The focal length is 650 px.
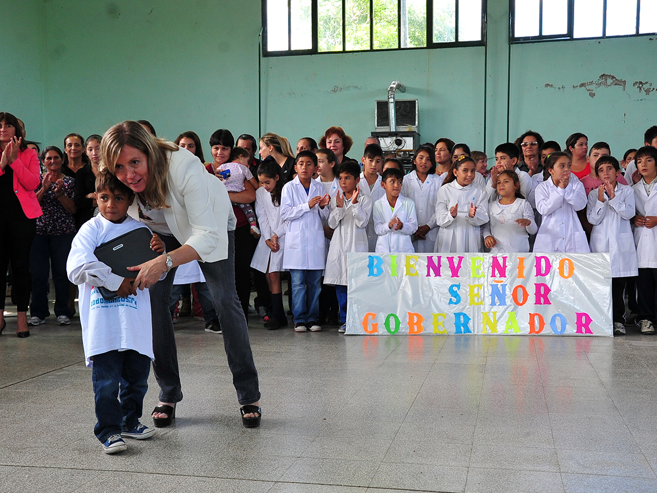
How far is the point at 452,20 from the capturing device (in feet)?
36.4

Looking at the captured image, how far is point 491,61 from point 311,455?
974cm

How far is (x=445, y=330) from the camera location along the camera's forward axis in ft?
17.4

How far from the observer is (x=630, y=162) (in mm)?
6340

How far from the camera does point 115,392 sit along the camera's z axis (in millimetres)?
2572

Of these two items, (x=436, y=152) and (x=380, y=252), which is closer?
(x=380, y=252)

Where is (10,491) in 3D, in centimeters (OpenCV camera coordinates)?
(-106, 82, 217)

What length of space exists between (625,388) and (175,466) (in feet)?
7.95

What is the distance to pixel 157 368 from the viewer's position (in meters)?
2.93

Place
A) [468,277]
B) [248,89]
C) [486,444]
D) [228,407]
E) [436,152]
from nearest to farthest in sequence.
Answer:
1. [486,444]
2. [228,407]
3. [468,277]
4. [436,152]
5. [248,89]

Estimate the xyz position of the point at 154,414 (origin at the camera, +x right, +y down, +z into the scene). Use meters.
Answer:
(-0.78, 0.75, 2.90)

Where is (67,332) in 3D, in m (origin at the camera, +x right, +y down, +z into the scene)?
(-2.19, 0.72, 5.45)

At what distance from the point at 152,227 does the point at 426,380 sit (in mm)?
1793

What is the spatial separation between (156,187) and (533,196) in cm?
433

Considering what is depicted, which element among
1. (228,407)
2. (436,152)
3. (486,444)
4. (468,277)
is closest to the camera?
(486,444)

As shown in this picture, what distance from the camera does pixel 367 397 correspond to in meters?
3.33

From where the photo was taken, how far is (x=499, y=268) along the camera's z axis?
5.34 metres

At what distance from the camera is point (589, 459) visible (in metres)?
2.43

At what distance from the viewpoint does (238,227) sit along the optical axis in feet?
19.6

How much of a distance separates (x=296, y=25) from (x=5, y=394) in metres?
9.54

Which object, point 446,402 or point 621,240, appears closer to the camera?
point 446,402

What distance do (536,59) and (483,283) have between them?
6797 millimetres

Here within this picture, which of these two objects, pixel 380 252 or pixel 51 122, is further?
pixel 51 122
